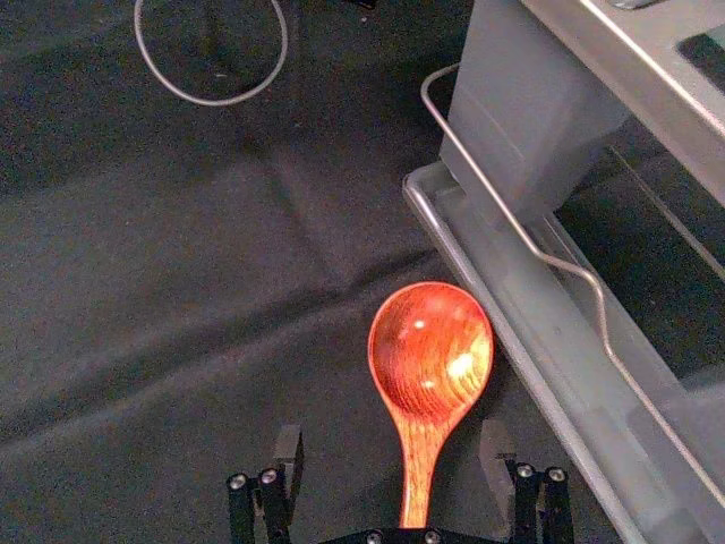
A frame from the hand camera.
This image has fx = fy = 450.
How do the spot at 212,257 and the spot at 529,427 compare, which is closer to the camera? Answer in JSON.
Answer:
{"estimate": "spot at 529,427"}
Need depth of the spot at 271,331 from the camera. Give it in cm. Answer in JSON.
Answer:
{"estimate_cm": 24.5}
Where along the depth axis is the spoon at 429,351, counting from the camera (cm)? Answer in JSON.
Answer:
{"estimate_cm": 23.0}
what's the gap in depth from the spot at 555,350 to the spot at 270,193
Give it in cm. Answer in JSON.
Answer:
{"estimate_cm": 5.0}
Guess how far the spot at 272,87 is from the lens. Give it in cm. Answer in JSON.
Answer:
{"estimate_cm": 31.8}
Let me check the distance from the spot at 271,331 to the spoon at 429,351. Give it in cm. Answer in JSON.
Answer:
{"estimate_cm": 8.7}
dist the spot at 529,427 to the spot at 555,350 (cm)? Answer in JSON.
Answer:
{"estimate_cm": 4.2}
